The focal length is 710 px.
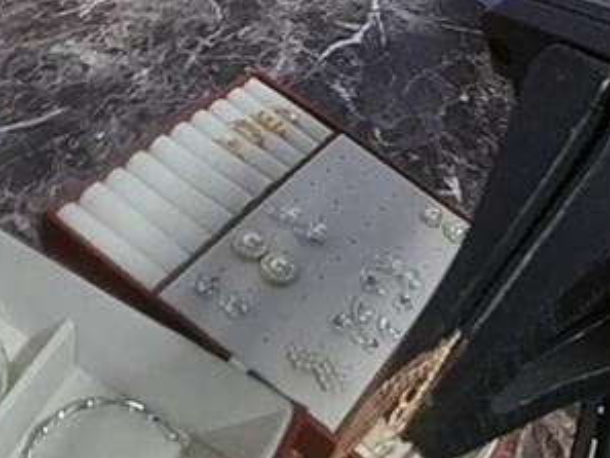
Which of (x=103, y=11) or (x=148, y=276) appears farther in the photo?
(x=103, y=11)

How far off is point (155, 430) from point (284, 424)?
6.8 cm

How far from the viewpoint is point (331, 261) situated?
311 millimetres

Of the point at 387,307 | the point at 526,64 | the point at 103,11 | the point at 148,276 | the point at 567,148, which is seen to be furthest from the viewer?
the point at 103,11

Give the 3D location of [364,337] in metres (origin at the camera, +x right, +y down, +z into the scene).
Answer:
(0.025, 0.045, 0.290)

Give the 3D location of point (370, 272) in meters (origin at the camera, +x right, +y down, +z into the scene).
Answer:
(0.029, 0.019, 0.313)

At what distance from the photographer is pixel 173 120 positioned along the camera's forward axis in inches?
14.46

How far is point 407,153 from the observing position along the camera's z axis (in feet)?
1.361

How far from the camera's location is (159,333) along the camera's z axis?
0.221 m

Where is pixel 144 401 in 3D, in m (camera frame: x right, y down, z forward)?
(-0.060, 0.064, 0.255)

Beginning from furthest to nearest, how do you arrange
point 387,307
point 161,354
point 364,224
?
point 364,224
point 387,307
point 161,354

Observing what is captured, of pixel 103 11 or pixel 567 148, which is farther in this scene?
pixel 103 11

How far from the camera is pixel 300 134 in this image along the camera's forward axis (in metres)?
0.363

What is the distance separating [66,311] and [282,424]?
0.087 metres

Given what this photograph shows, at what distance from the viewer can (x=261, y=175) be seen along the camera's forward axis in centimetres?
33.5

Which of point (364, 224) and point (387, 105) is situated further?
point (387, 105)

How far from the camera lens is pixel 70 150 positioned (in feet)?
1.115

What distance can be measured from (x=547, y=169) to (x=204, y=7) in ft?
1.234

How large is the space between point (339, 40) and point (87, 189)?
239 millimetres

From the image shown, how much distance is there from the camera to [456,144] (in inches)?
17.11

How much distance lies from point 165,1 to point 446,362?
388 mm

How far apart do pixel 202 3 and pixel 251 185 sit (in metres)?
0.189

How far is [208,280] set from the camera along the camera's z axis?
0.934 ft
